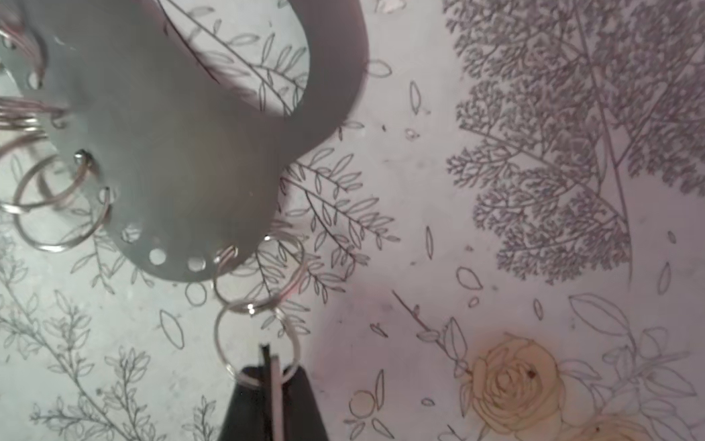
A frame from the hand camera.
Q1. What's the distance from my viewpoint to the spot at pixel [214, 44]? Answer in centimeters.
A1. Close to 10.4cm.

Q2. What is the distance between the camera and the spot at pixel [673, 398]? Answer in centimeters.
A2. Looks like 16.1cm.

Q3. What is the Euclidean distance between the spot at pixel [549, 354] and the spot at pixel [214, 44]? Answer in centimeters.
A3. I'd say 12.4cm.

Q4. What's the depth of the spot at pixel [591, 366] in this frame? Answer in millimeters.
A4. It's about 152mm away.

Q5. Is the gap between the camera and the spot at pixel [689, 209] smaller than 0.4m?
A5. Yes

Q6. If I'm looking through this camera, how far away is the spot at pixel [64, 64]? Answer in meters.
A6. Approximately 0.095m.

